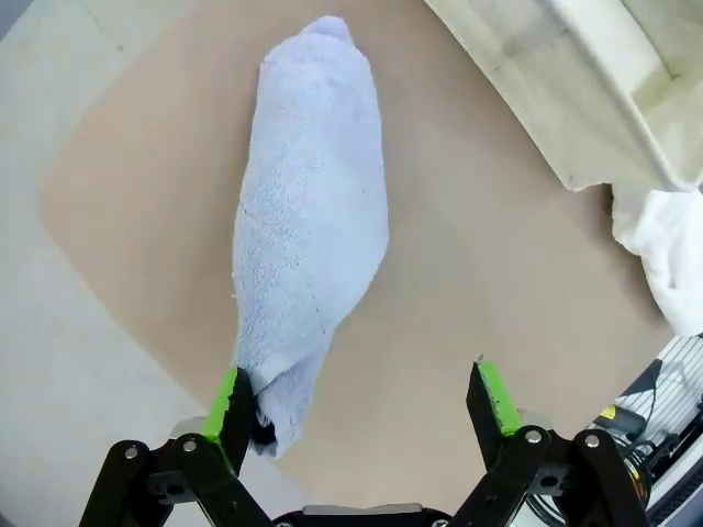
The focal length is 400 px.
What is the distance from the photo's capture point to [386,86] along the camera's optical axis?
0.942ft

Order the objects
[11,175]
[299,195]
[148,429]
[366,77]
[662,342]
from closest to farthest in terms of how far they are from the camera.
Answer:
[299,195]
[366,77]
[11,175]
[148,429]
[662,342]

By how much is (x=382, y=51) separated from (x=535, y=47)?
12.0 cm

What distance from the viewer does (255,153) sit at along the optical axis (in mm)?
212

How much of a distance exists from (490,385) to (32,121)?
0.401 m

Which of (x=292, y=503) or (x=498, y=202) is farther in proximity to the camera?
(x=292, y=503)

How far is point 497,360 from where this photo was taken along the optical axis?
1.179 feet

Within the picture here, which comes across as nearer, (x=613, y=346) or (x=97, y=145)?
(x=97, y=145)

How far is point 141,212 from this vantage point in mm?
295

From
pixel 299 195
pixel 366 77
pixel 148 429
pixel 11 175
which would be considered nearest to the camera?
pixel 299 195

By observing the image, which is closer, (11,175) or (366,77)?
(366,77)

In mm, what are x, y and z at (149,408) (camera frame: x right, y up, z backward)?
(-196, -139, -341)

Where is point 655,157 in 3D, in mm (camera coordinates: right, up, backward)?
(182, 66, -181)

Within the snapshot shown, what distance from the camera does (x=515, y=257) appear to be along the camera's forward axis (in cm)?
33.3

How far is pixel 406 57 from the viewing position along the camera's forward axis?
0.925 ft

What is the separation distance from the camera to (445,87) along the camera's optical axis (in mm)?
290

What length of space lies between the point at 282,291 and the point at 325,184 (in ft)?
0.208

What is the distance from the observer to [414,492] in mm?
396

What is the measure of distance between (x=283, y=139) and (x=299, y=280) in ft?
0.276

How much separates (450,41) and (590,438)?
301mm

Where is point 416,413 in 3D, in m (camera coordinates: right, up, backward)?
(0.065, -0.141, -0.366)

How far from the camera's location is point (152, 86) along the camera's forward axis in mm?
269

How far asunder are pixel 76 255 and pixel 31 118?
13.9cm
